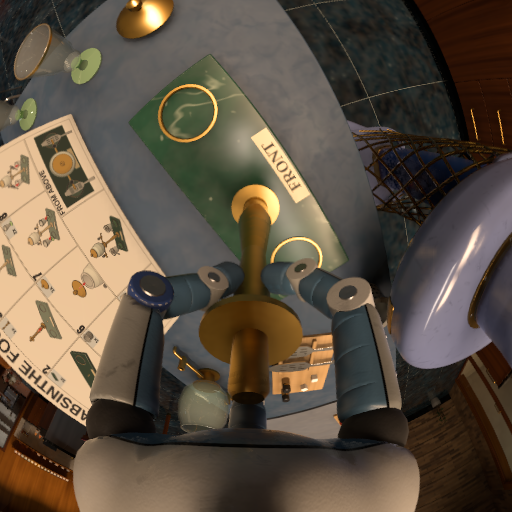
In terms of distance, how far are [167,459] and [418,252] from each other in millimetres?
273

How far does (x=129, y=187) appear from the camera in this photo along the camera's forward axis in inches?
12.16

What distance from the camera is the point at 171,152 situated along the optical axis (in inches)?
10.65

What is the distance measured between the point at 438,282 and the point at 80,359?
18.37 inches

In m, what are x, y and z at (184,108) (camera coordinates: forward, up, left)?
(0.243, 0.194, 0.094)

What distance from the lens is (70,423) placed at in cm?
229.2

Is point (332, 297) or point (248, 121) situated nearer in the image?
point (332, 297)

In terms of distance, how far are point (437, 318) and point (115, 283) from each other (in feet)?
1.444

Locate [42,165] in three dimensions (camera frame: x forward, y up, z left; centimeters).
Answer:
(20.7, 13.4, 31.7)

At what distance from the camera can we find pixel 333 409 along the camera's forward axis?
68.4cm

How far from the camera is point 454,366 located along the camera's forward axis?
2.193 m

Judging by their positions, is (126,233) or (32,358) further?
(126,233)

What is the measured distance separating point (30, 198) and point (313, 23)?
129.9 centimetres

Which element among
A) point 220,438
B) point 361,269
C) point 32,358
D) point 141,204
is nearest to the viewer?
point 220,438

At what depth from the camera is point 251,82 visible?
244mm

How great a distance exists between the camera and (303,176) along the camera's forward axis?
1.014ft

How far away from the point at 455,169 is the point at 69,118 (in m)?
0.796

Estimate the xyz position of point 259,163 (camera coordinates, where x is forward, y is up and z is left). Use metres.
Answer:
(0.282, 0.123, -0.005)

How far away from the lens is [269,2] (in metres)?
0.175

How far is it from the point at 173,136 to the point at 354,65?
1.108 metres

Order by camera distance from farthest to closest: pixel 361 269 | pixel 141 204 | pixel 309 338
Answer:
1. pixel 309 338
2. pixel 361 269
3. pixel 141 204

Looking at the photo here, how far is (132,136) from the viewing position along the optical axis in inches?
10.68

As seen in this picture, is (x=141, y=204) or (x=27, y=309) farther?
(x=141, y=204)
